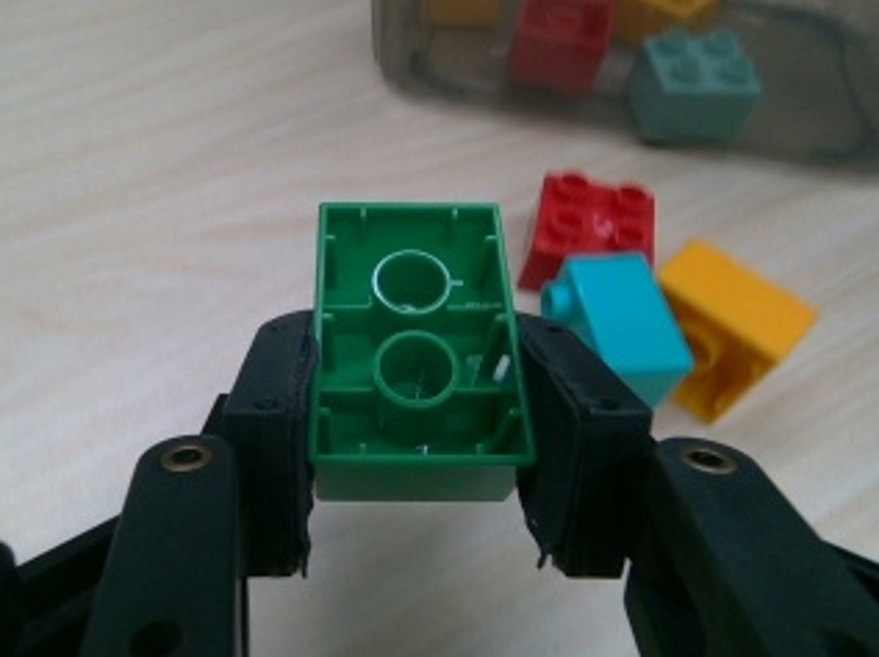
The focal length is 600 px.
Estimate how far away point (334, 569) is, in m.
0.132
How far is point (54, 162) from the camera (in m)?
0.208
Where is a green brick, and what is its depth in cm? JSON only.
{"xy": [420, 411], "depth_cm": 9.0}
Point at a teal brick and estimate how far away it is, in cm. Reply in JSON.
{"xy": [694, 87], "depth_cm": 19.3}
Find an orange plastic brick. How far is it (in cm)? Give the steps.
Pixel: (744, 320)
Opposite edges: (660, 270), (764, 374)
Apparent span = sqrt((764 - 660)**2 + (374 - 270)**2) = 147 px
Actual span ~ 3.2 cm
Distance = focal length * actual span / apparent span = 600 * 3.2 / 147 = 13.1 cm
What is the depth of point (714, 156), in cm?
21.4
